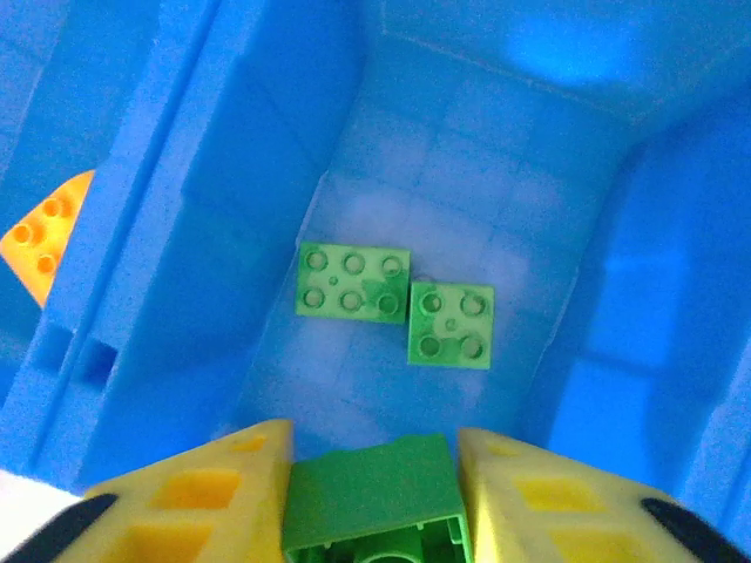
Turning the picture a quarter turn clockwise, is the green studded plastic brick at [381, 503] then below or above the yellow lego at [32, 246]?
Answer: Below
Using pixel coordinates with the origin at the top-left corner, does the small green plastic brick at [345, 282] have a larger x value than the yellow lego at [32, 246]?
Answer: Yes
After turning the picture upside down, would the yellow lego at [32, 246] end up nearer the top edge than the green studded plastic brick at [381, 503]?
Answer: No
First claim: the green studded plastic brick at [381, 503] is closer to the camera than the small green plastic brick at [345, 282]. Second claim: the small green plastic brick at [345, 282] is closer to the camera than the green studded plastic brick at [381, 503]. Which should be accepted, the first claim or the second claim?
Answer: The first claim
